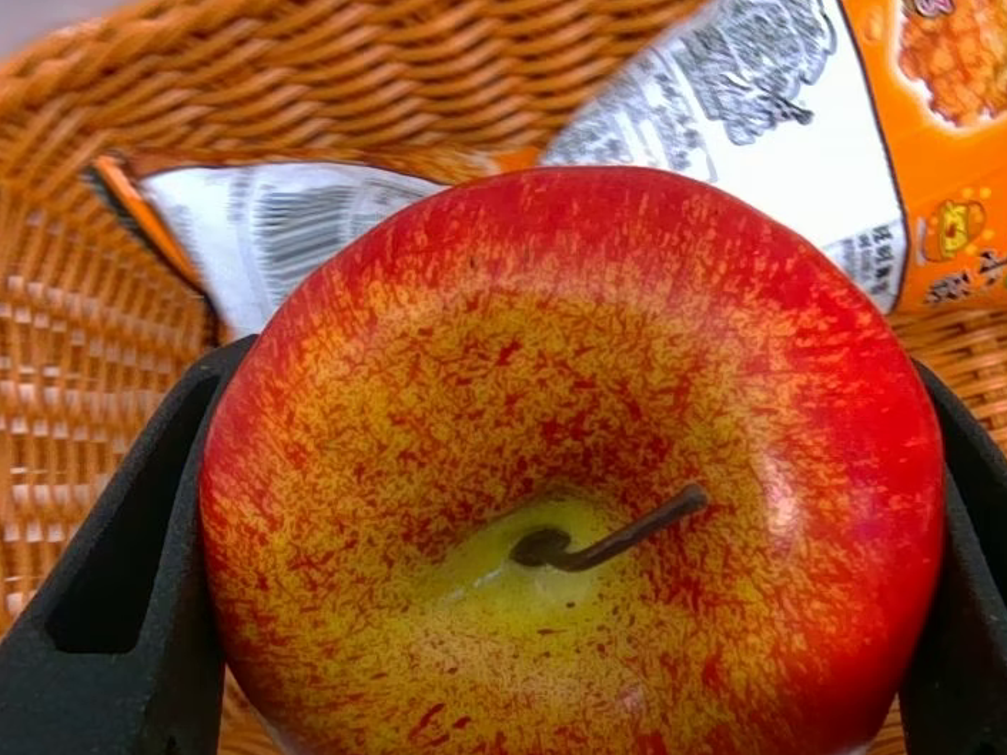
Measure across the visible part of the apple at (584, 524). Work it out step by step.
Physical size ≈ 6.7 cm
Endpoints: (273, 732), (885, 324)
Size in the image = √((885 − 273)² + (732 − 324)²) = 736 px
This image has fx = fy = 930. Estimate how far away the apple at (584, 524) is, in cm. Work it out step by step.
Depth = focal length × physical size / size in the image = 930 × 6.7 / 736 = 8.5 cm
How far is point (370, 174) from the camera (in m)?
0.194
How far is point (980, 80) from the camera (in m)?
0.171
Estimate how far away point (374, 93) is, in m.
0.224
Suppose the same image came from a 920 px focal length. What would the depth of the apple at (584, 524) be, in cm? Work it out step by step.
Depth = focal length × physical size / size in the image = 920 × 6.7 / 736 = 8.4 cm
